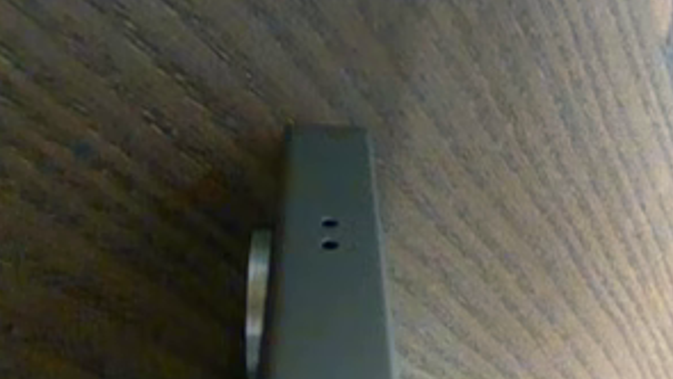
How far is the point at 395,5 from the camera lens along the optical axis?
78 mm

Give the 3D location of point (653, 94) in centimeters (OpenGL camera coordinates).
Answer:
(4.9, 1.4, -11.6)

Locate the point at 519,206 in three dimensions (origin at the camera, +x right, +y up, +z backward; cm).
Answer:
(2.6, -0.3, -10.7)

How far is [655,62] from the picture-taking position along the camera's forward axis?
11.3 cm

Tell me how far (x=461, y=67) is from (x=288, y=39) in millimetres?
25

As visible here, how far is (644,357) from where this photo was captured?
0.538ft

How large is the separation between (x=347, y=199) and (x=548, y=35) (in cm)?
3.9

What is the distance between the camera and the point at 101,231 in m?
0.07

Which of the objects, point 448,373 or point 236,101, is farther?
point 448,373

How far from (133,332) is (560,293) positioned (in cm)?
7.9

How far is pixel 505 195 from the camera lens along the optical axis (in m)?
0.10

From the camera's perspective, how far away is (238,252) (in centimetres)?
7.8

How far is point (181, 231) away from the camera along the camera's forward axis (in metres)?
0.07

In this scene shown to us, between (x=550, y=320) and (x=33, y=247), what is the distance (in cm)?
9.3

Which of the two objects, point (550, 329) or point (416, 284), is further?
point (550, 329)

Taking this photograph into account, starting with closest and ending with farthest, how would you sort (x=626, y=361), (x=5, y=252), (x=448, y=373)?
(x=5, y=252)
(x=448, y=373)
(x=626, y=361)

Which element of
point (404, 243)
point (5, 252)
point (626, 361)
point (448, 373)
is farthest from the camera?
point (626, 361)

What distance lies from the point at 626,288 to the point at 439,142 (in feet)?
0.23

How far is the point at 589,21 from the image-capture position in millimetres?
99

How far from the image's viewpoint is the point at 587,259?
12.7cm

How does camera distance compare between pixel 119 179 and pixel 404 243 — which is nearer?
pixel 119 179

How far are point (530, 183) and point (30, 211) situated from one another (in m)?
0.07

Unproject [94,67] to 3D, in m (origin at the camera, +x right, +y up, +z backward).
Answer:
(-0.020, 0.010, -0.061)
